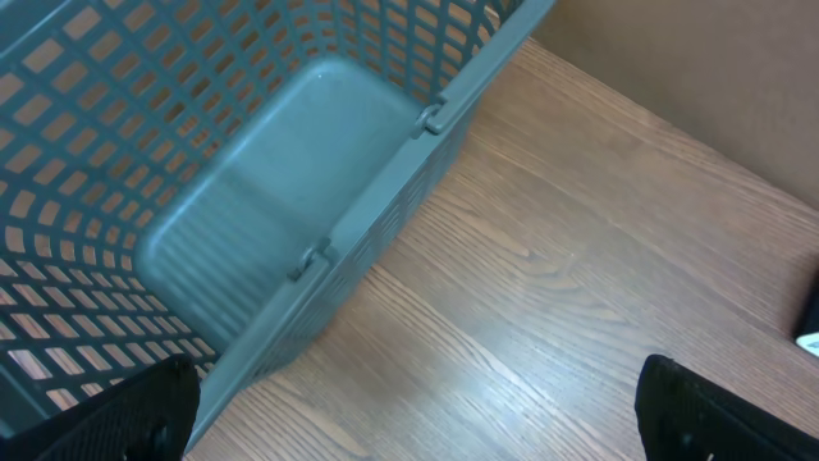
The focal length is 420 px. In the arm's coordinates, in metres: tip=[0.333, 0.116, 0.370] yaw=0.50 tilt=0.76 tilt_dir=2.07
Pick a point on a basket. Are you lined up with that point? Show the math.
Basket: pixel (256, 204)
Going straight down, the gripper lands at: (406, 364)
Error right in the image ≈ -0.179 m
Error up in the image ≈ 0.177 m
Image right, in the arm's axes = (cos(yaw), sin(yaw)) = (cos(0.50), sin(0.50)) = (0.878, 0.479)
Image up, in the arm's axes = (-sin(yaw), cos(yaw)) = (-0.479, 0.878)
Move = error right × image right + error up × image up = -0.179 × (0.878, 0.479) + 0.177 × (-0.479, 0.878) = (-0.242, 0.070) m
New position = tip + move = (0.333, 0.116) + (-0.242, 0.070) = (0.091, 0.186) m
Distance to move = √((-0.242)² + 0.070²) = 0.252 m
Lined up (within 0.02 m)? 0.252 ≥ 0.02, so no
